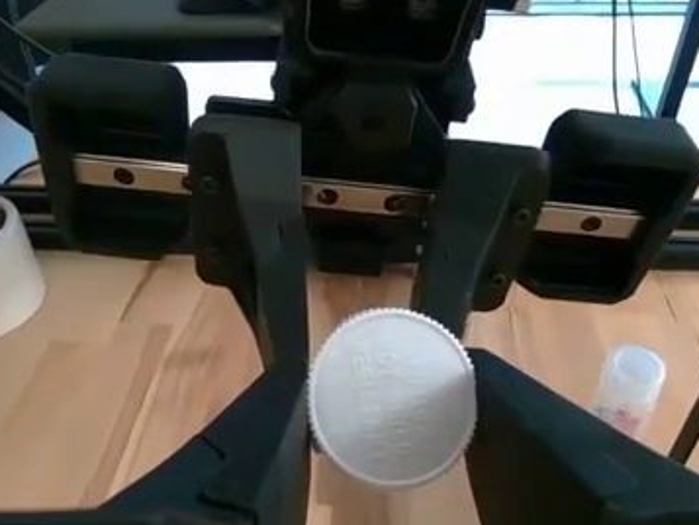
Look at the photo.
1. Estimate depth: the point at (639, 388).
351mm
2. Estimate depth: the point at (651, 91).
2575mm
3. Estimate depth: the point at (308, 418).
91mm
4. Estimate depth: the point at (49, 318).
474mm
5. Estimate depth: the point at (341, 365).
96mm
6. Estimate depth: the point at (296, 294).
138mm
